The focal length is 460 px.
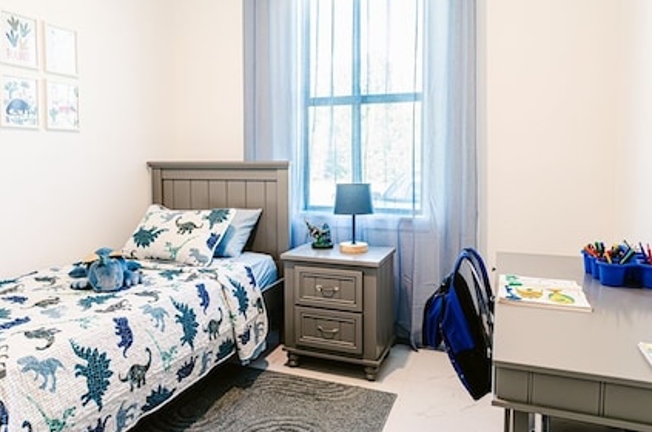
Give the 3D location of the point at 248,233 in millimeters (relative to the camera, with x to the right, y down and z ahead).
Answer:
(-512, 112, 3063)

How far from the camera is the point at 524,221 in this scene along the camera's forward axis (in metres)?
2.78

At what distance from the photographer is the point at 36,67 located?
7.96 ft

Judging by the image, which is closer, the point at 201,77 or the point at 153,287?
the point at 153,287

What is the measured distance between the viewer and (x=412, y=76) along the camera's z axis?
2828mm

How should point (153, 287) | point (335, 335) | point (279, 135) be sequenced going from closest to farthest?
point (153, 287)
point (335, 335)
point (279, 135)

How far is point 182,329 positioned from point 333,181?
1409 millimetres

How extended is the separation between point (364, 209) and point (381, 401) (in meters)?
1.02

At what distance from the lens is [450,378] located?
257cm

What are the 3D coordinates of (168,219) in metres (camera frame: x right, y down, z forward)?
(-0.99, 0.02, 2.90)

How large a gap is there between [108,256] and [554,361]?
1951mm

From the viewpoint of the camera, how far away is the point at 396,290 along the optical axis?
302 cm

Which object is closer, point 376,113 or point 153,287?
point 153,287

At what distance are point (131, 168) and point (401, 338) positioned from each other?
7.07 ft

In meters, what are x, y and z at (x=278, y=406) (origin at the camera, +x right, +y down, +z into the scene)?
(-0.23, 0.91, 2.28)

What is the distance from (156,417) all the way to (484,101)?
246cm

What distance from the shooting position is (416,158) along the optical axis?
9.35 feet

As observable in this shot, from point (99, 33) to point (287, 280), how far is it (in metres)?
1.94

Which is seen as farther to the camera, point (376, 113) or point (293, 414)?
point (376, 113)

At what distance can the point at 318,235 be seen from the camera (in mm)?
2845

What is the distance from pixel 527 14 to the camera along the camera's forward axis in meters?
2.65

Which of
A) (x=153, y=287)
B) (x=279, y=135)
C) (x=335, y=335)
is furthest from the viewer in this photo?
(x=279, y=135)

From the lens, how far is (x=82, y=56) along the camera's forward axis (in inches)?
107
